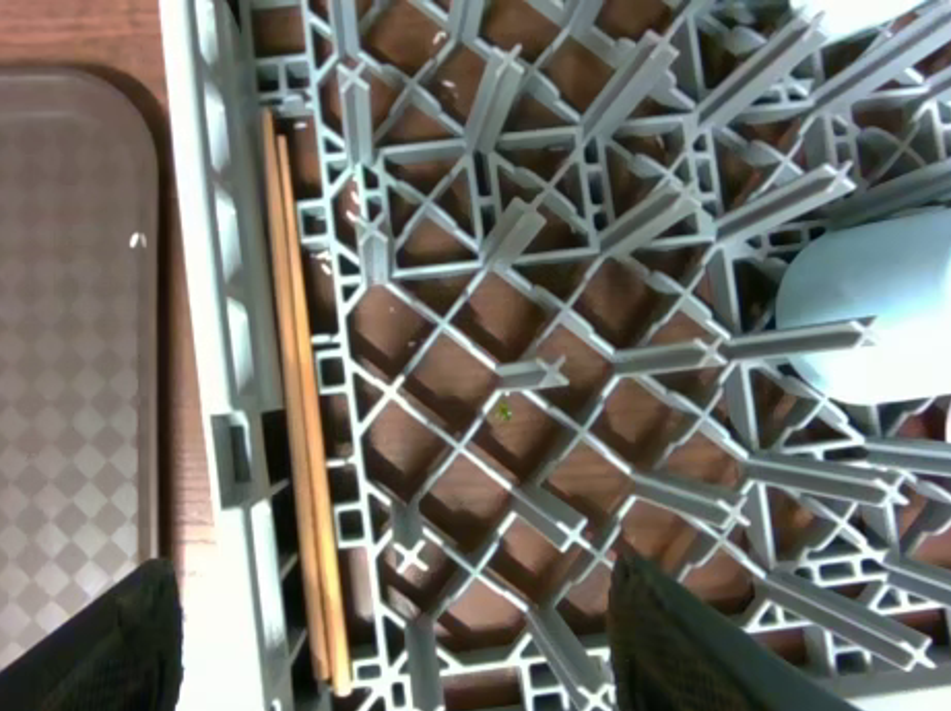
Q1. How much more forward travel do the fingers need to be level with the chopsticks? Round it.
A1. 18 cm forward.

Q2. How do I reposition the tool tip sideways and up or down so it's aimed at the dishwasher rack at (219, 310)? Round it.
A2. Move 6 cm to the left and 0 cm up to align with the dishwasher rack.

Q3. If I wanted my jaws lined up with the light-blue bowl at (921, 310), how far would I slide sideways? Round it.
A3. 17 cm to the right to line up with the light-blue bowl.

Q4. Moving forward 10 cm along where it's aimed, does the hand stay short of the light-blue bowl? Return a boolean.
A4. true

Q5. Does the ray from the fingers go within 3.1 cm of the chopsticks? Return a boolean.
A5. false

